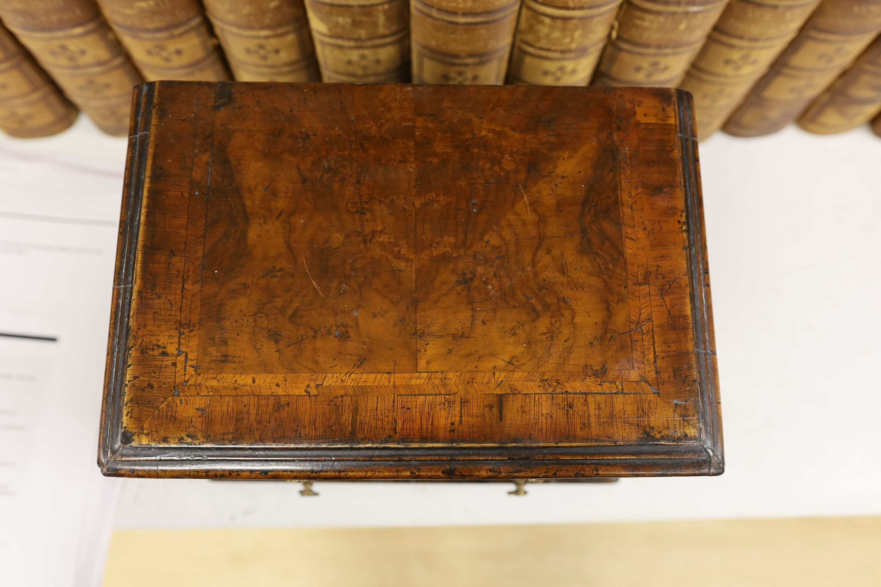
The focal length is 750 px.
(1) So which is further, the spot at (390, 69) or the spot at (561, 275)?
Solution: spot at (390, 69)
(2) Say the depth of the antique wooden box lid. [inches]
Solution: 14.8
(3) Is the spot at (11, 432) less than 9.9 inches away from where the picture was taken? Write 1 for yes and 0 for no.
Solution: 0
